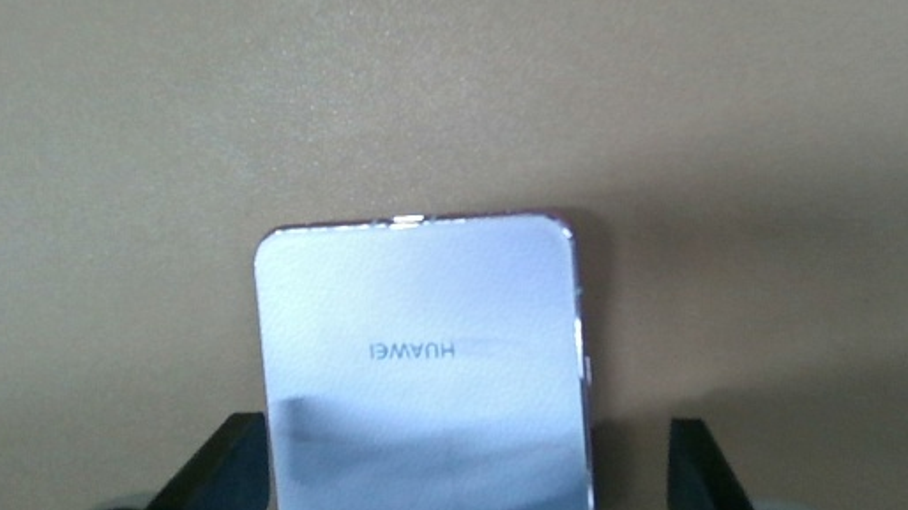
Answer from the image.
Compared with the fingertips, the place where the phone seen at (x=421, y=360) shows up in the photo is higher.
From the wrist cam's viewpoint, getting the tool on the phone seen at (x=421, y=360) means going up.
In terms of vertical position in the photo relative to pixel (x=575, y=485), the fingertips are further up.
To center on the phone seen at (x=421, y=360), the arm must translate left.
